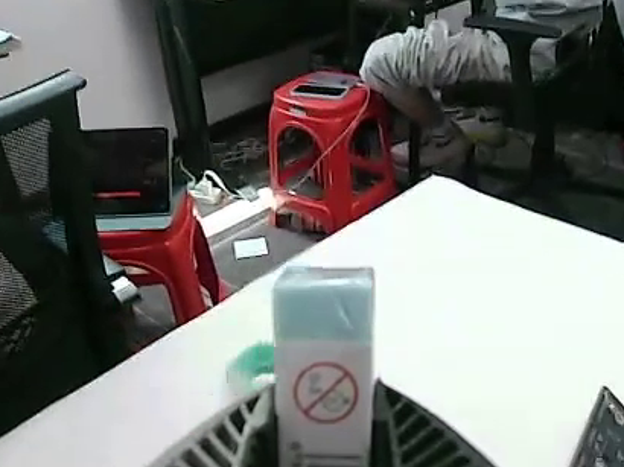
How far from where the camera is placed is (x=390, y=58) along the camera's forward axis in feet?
6.824

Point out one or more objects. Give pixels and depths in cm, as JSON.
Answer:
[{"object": "table", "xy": [533, 291], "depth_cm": 68.0}, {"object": "box", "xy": [323, 367], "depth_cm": 11.0}]

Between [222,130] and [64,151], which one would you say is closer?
[64,151]

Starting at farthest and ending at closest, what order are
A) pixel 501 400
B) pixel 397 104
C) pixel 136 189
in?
1. pixel 397 104
2. pixel 136 189
3. pixel 501 400

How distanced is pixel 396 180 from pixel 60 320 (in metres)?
1.708

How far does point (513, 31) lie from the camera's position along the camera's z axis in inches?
74.21

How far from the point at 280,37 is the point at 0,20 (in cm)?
93.7

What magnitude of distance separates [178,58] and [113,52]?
9.37 inches

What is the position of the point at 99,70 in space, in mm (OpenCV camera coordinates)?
(-741, -567, 2478)

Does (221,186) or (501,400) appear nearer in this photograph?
(501,400)

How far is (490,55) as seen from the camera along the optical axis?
6.537 feet

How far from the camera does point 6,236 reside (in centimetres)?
74.2

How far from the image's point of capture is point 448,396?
0.570 m

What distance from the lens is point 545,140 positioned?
216.9 cm

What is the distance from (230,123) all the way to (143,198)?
50.90 inches

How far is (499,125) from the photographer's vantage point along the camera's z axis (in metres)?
2.428

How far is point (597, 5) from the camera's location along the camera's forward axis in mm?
1921

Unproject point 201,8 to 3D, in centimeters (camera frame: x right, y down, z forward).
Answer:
(-37.1, -75.8, 239.0)
